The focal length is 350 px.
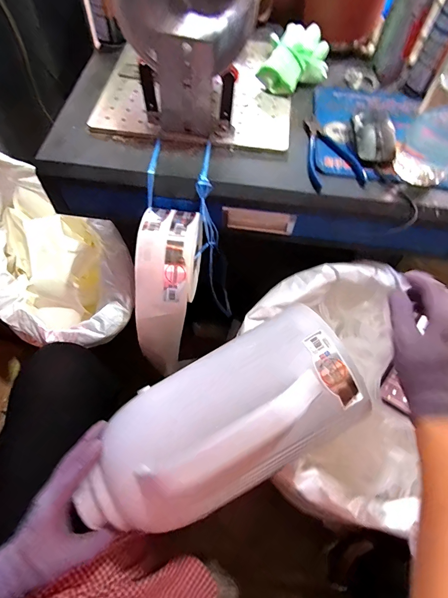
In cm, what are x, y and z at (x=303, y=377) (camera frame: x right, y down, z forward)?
(8.0, 7.9, 35.2)

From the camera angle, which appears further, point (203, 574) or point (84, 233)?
point (84, 233)

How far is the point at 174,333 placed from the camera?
20.80 inches

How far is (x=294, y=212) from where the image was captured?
1.647 ft

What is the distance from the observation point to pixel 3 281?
2.231 ft

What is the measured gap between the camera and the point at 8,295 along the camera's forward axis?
68.0 centimetres

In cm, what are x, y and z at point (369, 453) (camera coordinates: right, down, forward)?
(21.3, 22.6, 51.1)

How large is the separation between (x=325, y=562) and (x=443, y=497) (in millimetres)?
595

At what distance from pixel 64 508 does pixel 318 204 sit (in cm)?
48.1

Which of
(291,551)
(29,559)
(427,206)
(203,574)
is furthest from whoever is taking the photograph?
(291,551)

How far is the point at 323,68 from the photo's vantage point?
57.9 cm

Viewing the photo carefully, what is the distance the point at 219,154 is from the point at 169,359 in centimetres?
31.7

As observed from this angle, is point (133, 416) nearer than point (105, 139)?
Yes

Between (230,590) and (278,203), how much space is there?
2.710ft

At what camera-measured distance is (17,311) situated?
0.676 metres

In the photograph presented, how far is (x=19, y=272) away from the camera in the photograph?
77.4 cm

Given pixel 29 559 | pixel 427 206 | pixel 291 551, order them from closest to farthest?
1. pixel 29 559
2. pixel 427 206
3. pixel 291 551

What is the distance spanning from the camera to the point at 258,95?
1.883 feet

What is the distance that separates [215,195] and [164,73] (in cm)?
16.8

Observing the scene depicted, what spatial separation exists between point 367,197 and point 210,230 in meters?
0.223

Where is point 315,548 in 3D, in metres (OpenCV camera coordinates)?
(0.198, 0.538, 0.753)

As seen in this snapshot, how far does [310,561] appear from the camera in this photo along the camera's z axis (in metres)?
0.746
